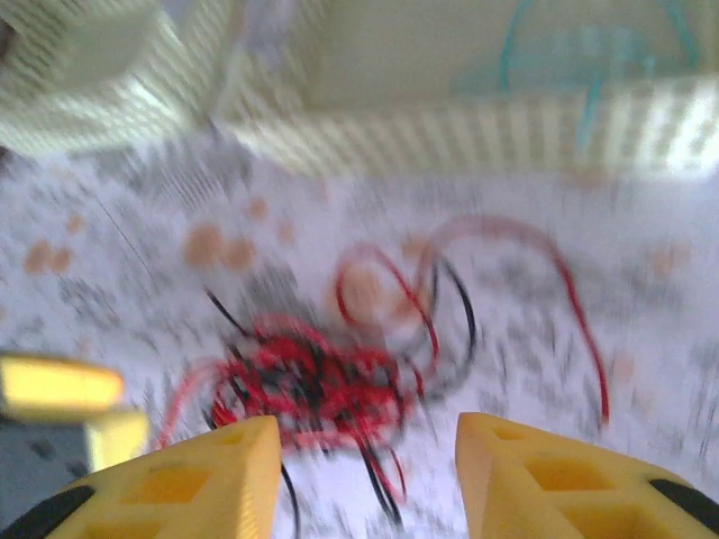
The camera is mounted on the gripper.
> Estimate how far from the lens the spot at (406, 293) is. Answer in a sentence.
The spot at (406, 293) sits 0.282 m from the camera.
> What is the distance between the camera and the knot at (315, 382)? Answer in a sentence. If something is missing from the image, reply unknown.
The knot at (315, 382) has a depth from the camera of 0.272 m.
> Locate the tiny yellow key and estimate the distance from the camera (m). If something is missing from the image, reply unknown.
unknown
